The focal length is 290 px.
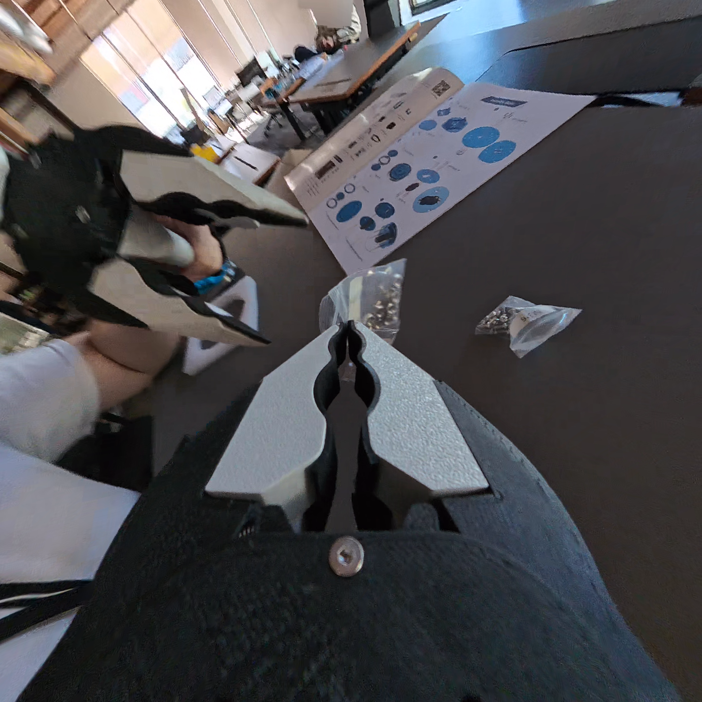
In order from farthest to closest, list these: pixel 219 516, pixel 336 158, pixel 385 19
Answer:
pixel 385 19
pixel 336 158
pixel 219 516

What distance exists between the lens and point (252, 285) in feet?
1.40

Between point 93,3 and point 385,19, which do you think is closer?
point 385,19

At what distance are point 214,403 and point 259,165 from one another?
99.28 inches

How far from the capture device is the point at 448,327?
0.23m

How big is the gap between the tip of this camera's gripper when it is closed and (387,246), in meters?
0.20

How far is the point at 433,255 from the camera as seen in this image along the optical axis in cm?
28.3

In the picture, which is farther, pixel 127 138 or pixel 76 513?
pixel 76 513

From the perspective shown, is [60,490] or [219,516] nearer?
[219,516]

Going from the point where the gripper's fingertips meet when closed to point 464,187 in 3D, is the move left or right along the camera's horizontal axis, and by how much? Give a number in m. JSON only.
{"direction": "right", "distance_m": 0.121}

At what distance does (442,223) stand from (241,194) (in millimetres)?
218

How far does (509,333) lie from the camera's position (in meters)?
0.20

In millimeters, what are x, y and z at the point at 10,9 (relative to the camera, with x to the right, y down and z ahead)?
(-4420, -4439, 3827)

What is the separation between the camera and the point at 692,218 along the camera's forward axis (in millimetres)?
184

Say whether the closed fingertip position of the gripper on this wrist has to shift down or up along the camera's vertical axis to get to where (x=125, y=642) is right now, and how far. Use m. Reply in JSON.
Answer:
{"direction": "down", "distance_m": 0.054}

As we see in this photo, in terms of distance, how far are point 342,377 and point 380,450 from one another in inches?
7.09

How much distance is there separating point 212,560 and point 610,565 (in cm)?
17.0

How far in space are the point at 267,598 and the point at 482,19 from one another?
2.46m

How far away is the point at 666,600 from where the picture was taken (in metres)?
0.12

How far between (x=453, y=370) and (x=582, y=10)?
50.9cm

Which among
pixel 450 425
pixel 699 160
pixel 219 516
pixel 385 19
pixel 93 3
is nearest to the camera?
pixel 219 516

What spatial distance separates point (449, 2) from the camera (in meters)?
3.35

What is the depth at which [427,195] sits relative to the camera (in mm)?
332

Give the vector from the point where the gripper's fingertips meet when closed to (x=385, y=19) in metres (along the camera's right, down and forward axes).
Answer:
(0.287, -2.695, 2.253)

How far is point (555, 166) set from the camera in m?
0.26

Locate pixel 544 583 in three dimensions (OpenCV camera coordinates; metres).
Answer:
(0.031, 0.037, 0.047)

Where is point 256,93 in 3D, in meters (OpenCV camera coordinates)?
(-1.180, -3.233, 3.691)
